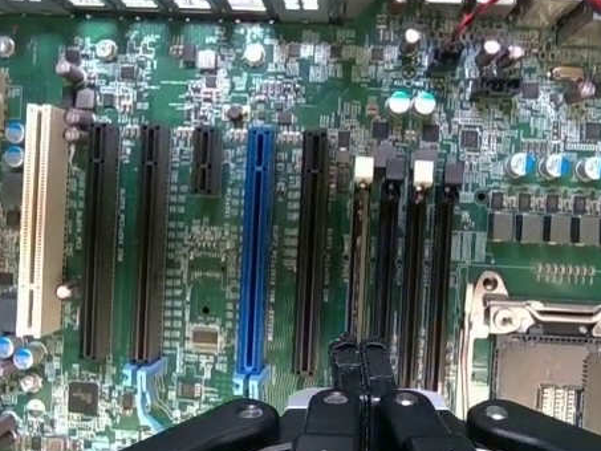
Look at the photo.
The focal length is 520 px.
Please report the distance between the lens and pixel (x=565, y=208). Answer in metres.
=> Approximately 0.190 metres.
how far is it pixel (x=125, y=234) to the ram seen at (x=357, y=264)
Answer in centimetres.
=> Just about 9.0 centimetres.
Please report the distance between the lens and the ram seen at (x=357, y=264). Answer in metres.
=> Maybe 0.195 metres.
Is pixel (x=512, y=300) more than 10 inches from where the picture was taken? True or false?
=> False.
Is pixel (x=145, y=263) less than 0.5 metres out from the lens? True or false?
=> True.
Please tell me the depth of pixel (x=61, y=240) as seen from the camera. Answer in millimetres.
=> Close to 202 millimetres.
